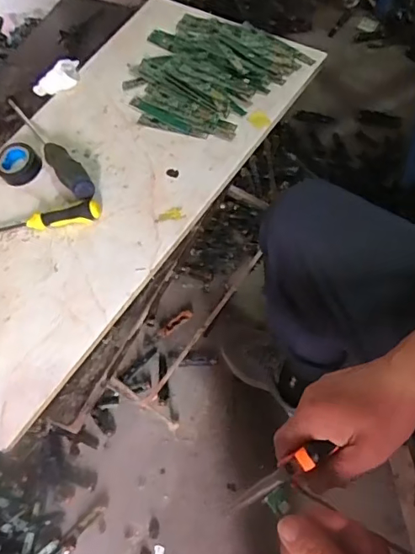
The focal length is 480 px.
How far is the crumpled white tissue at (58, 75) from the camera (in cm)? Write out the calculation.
Edge pixels: (40, 96), (77, 60)
Real span ≈ 7.1 cm
Span in pixels = √((77 − 40)² + (96 − 60)²) = 52 px
Distance from the camera = focal length × real span ÷ span in pixels = 480 × 7.1 ÷ 52 = 65.5 cm
